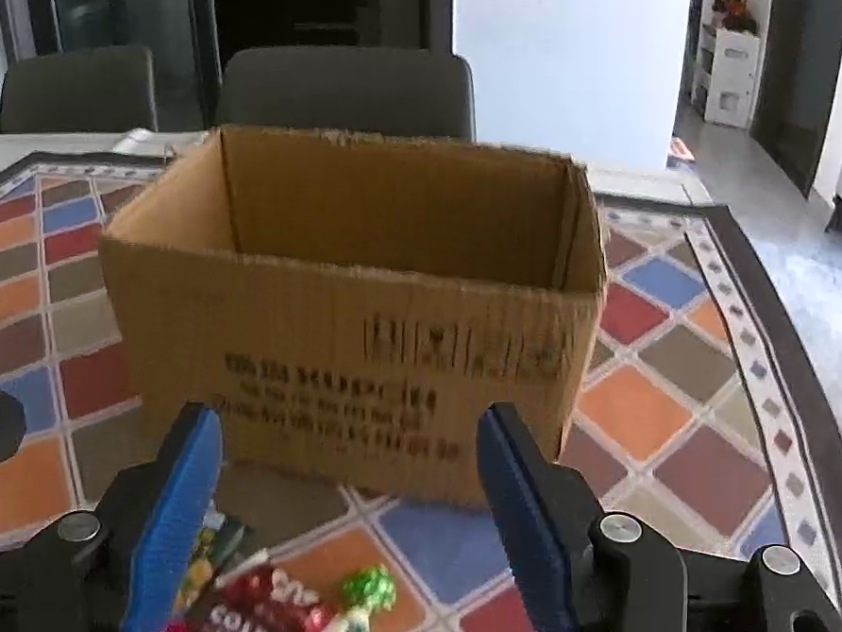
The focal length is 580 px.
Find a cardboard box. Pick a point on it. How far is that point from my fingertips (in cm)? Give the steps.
Where the fingertips would meet: at (352, 418), depth ≈ 12.9 cm
Cardboard box: at (347, 295), depth ≈ 22.7 cm
Ahead = object depth − fingertip depth = 22.7 − 12.9 = 9.8 cm
Right of the fingertips ≈ -0.1 cm
Down from the fingertips ≈ -2.2 cm
Distance = √(ahead² + right² + down²) = √(9.8² + (-0.1)² + (-2.2)²) = 10.0 cm
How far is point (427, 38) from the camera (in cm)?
142.9
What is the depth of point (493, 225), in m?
0.35
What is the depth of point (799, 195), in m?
2.20
